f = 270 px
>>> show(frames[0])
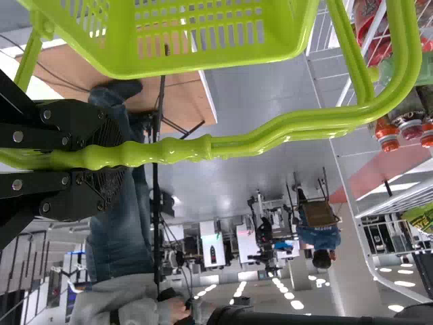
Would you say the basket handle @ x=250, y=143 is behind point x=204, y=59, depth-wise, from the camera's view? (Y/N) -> N
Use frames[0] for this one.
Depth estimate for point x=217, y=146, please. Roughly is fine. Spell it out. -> nineteen centimetres
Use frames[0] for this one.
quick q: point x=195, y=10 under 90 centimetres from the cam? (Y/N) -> Y
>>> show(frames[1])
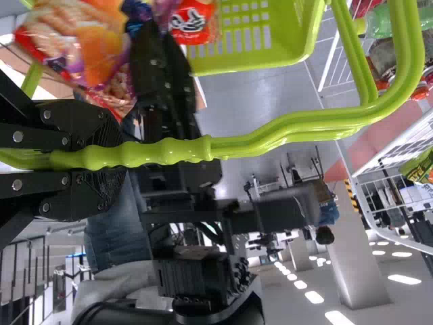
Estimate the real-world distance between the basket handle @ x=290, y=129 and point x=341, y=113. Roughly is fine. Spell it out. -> three centimetres
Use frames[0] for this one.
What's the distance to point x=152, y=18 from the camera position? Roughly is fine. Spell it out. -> forty centimetres
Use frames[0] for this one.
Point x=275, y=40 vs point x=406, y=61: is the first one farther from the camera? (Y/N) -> Y
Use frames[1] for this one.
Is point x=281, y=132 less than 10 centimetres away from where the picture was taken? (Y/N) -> N
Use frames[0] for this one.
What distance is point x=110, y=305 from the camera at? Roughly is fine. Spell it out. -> one hundred one centimetres
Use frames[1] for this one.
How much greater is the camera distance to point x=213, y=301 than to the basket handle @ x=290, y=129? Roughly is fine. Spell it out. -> nine centimetres
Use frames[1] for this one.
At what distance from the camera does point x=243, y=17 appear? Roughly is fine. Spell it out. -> thirty-nine centimetres
